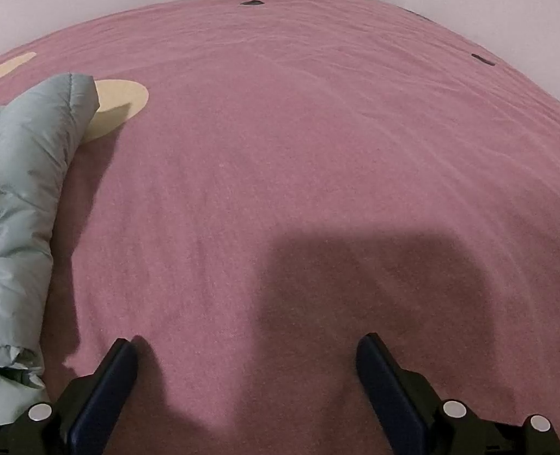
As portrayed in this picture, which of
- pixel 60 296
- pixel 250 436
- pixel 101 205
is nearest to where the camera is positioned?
pixel 250 436

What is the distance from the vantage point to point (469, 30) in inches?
19.80

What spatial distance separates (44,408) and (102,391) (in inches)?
0.65

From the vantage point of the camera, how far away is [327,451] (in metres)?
0.080

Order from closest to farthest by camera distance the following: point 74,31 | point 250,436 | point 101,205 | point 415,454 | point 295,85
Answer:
point 415,454, point 250,436, point 101,205, point 295,85, point 74,31

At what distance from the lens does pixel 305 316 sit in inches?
4.08

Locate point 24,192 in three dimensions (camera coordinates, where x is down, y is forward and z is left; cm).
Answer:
(-1.6, 10.0, 9.5)

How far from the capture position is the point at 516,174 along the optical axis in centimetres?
16.2

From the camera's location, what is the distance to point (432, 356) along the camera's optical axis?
98mm

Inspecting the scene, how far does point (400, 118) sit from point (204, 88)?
0.123 m

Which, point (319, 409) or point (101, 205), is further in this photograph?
point (101, 205)

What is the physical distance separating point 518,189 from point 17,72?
486 mm

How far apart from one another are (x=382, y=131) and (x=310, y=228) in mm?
85

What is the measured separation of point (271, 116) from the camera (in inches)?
6.96

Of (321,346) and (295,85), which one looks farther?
(295,85)

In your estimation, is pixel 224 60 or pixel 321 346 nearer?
pixel 321 346

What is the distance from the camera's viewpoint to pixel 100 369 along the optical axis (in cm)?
7.6

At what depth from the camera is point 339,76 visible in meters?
0.223

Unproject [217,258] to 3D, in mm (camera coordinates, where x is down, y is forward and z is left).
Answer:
(10, 112, 21)

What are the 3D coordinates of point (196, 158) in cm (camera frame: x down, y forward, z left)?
(-3.2, 14.9, 3.8)

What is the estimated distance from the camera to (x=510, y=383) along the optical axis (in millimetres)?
90

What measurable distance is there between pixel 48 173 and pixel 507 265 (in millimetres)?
196

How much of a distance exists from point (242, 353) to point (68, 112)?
135 mm
